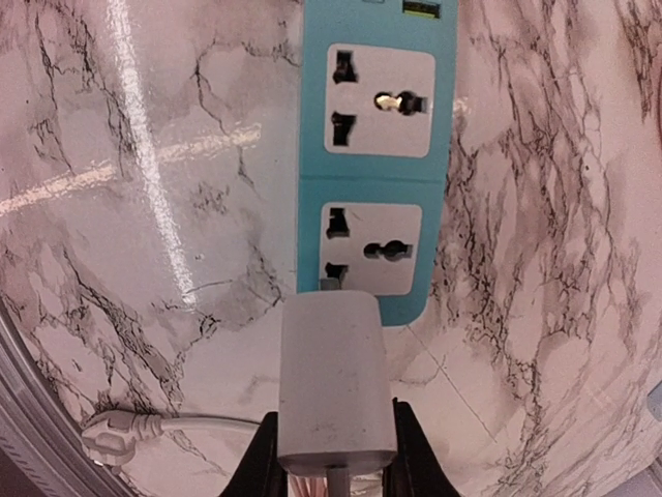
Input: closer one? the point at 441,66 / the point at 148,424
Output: the point at 441,66
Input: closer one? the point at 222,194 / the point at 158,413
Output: the point at 222,194
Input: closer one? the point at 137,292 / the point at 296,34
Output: the point at 296,34
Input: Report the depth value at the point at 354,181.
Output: 11.0 centimetres
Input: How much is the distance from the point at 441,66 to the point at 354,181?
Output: 4.7 centimetres
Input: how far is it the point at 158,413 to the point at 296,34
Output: 20.9 centimetres
